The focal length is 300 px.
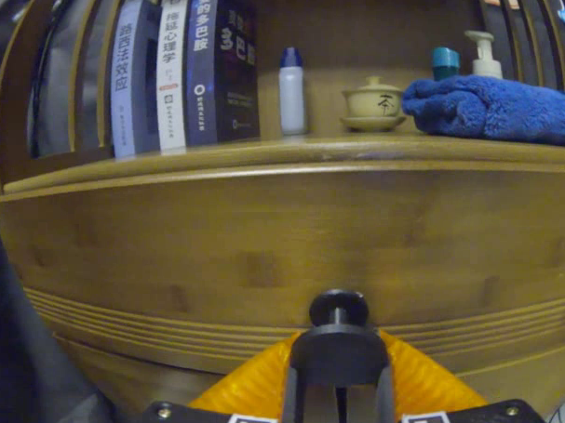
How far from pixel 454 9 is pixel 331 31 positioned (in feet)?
0.754

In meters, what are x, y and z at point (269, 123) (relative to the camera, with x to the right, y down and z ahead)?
(-0.025, -0.161, 0.470)

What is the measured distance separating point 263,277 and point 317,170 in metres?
0.060

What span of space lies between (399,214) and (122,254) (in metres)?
0.142

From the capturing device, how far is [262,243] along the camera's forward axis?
0.132 metres

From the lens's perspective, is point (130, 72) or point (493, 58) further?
point (493, 58)

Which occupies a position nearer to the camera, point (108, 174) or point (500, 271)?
point (500, 271)

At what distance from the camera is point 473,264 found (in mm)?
116

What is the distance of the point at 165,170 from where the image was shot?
0.470 ft

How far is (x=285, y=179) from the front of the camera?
122 millimetres

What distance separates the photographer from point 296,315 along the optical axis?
0.454ft

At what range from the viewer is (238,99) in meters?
0.386

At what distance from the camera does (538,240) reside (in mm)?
107

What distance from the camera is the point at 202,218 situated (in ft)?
0.439

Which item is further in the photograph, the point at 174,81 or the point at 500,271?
the point at 174,81

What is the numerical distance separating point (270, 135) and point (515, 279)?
1.394 ft

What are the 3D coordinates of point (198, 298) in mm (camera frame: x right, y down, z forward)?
(-44, 50, 146)
